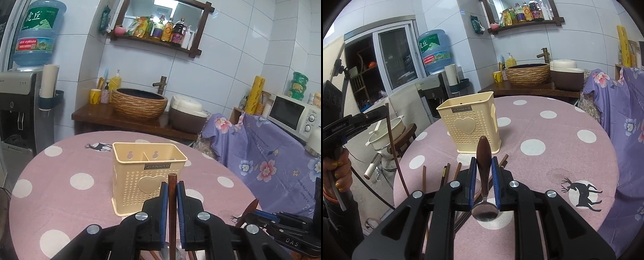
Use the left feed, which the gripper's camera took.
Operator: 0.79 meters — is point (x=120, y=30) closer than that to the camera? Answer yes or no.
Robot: no
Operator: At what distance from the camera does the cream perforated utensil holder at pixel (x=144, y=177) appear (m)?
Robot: 0.283 meters
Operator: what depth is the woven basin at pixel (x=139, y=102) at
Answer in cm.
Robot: 89.5 centimeters
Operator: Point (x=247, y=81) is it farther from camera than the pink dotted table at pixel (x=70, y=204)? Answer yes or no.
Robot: yes
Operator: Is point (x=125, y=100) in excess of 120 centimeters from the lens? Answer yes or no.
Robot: no
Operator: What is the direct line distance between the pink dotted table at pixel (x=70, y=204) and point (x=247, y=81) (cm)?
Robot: 163.3 centimeters
